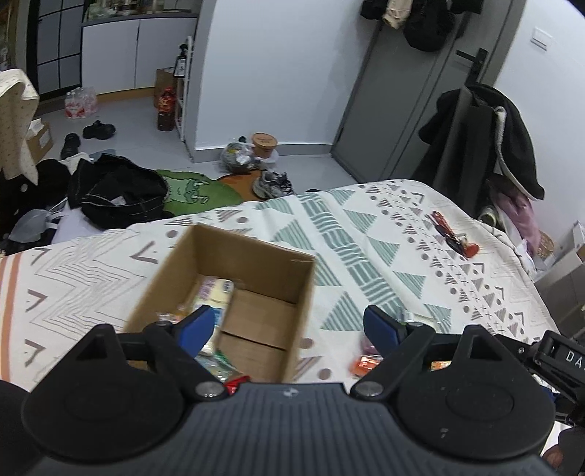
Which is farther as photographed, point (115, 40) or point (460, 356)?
point (115, 40)

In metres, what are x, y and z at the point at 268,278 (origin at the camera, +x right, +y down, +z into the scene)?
(-0.027, 0.043, 0.331)

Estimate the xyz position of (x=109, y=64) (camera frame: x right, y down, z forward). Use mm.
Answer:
(-1461, -1449, 1468)

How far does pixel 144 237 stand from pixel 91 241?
0.298ft

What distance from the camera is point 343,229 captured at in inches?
19.87

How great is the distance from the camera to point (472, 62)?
787mm

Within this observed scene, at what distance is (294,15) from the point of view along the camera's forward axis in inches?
37.28

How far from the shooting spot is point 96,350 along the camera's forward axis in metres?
0.07

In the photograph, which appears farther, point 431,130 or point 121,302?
point 431,130

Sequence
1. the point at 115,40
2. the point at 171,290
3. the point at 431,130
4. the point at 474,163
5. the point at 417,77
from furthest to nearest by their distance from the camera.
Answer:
the point at 115,40, the point at 417,77, the point at 431,130, the point at 474,163, the point at 171,290

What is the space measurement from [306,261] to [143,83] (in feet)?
7.79

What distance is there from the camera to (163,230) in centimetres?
39.6

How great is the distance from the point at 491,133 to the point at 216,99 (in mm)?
1158

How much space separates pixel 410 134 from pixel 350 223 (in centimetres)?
100.5

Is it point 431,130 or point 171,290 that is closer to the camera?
point 171,290

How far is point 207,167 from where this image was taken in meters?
1.32

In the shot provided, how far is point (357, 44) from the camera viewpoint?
119.3 cm

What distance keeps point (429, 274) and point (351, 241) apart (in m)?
0.17

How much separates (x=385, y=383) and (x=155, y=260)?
37.0cm

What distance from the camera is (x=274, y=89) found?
1.24 meters

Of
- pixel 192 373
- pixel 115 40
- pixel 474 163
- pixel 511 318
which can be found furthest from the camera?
pixel 115 40

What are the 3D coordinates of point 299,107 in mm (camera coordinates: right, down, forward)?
(54, -760, 1392)

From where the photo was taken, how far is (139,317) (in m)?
0.22
